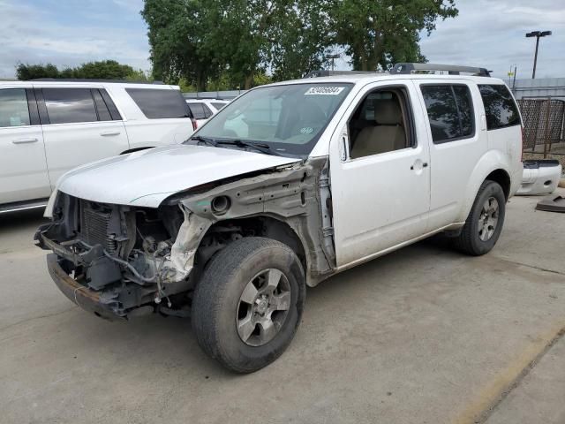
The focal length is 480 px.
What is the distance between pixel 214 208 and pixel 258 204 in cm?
32

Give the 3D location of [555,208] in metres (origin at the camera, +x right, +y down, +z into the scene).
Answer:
(4.12, -0.06, 7.18)

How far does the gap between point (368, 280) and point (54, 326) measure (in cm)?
275

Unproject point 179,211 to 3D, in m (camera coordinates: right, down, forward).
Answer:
(-0.62, 0.00, 2.86)

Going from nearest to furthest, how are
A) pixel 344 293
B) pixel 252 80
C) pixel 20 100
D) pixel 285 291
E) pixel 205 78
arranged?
pixel 285 291 < pixel 344 293 < pixel 20 100 < pixel 252 80 < pixel 205 78

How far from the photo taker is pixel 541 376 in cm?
295

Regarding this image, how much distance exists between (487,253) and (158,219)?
3.84m

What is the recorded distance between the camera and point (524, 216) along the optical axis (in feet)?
22.9

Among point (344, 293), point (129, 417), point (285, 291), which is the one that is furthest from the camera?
point (344, 293)

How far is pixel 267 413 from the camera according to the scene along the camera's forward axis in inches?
105

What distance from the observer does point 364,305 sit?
4.02 meters

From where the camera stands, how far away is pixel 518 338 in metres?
3.41

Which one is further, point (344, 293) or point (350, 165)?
point (344, 293)

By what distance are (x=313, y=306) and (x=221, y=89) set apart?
45.4m

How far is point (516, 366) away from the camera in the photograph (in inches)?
121

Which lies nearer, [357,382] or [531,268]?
[357,382]

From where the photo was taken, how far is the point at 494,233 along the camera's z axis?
5.23 meters

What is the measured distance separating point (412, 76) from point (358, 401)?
9.36 feet

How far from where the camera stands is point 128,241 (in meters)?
2.89

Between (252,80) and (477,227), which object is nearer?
(477,227)

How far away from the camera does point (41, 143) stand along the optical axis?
6.29 metres

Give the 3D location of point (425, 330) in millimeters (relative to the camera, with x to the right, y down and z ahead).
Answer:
(1061, 884, 3545)

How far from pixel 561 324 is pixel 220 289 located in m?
2.66
